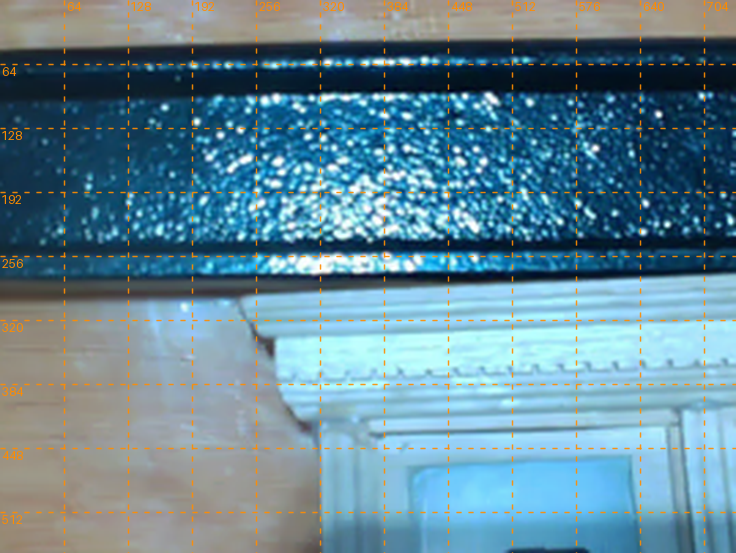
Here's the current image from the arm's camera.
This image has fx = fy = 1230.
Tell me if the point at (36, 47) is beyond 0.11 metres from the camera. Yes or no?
Yes
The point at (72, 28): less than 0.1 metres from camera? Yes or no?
No
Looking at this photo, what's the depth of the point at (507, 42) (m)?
Around 0.235 metres
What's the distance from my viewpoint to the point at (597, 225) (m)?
Around 0.231 metres
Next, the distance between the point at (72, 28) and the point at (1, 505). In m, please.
Around 0.095 metres
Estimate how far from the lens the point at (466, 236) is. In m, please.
Around 0.229 metres
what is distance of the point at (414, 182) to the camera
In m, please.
Around 0.231 metres
